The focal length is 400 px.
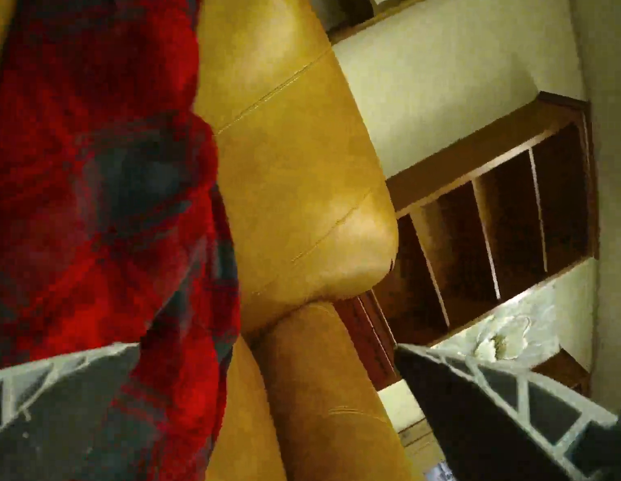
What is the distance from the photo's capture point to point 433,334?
2.216m

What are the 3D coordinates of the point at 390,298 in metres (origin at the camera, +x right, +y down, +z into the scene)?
(0.477, 0.333, 2.333)

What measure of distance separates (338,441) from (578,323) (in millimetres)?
3174

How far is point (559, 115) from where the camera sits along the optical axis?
1812 mm

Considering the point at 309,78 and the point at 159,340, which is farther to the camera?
the point at 309,78

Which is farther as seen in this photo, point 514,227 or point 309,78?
point 514,227

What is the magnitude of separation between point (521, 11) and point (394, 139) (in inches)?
34.60

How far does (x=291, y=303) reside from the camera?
79.1 cm

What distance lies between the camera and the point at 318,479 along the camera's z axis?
51.2 cm

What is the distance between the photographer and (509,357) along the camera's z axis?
2.875 meters

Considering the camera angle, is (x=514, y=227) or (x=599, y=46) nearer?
(x=599, y=46)

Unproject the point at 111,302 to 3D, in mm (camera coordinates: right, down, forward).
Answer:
(-88, 27, 165)

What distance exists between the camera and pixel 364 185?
825 millimetres

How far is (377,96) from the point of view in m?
1.804

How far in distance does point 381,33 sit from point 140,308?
1811 mm

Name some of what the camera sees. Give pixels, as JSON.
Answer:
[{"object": "blanket", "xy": [98, 181]}]

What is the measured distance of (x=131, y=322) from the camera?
0.578 ft

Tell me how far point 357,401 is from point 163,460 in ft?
1.622
